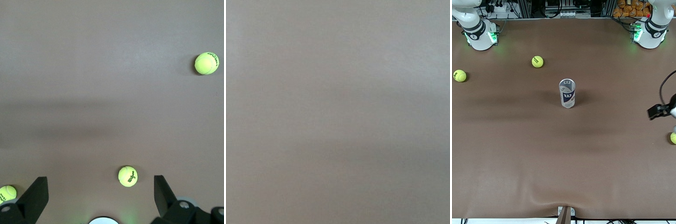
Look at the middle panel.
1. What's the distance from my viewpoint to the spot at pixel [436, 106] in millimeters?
558
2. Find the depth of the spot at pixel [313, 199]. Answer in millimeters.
545
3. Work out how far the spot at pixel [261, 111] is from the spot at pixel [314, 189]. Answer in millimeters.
154
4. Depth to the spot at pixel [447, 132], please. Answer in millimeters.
567
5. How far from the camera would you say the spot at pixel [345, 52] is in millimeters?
521
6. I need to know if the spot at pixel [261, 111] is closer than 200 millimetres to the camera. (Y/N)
N
